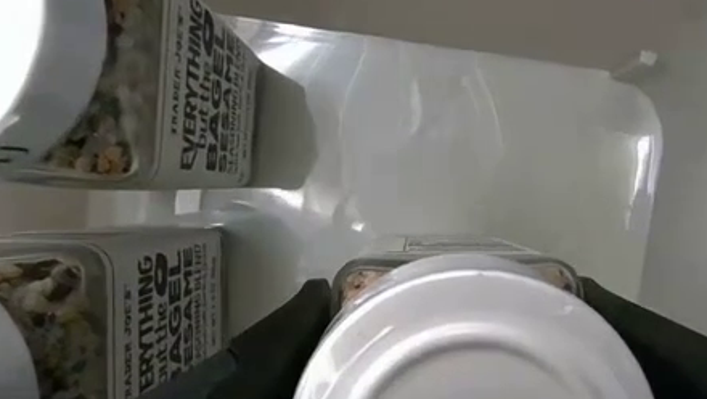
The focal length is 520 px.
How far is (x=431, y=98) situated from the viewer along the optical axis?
0.550 ft

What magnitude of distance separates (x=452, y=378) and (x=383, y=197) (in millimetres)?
107

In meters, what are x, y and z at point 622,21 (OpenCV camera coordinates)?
(0.068, -0.045, 0.127)

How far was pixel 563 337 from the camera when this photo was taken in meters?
0.064

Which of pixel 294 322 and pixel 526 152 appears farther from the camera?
pixel 526 152

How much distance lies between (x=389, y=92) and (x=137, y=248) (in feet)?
0.301

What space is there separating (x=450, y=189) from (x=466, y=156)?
0.012 meters

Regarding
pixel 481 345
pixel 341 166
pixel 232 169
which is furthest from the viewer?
pixel 341 166

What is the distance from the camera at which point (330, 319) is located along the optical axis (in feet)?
0.294

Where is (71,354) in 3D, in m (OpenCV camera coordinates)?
(-0.046, 0.026, 0.089)

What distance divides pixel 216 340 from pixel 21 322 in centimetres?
8.1

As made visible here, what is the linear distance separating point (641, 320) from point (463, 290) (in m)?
0.034

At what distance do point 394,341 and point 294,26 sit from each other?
0.431 ft

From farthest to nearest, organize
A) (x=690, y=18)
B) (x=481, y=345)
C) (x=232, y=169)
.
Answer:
(x=232, y=169) → (x=690, y=18) → (x=481, y=345)

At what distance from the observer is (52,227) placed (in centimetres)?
16.0

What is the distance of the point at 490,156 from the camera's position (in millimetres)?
166

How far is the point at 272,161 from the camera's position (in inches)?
6.80

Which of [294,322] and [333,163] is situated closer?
[294,322]

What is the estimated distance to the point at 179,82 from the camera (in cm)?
10.5

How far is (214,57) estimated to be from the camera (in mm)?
125

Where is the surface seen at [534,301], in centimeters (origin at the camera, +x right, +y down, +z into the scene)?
(2.4, 1.3, 6.6)

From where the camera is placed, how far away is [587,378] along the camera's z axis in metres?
0.062

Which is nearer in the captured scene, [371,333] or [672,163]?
[371,333]
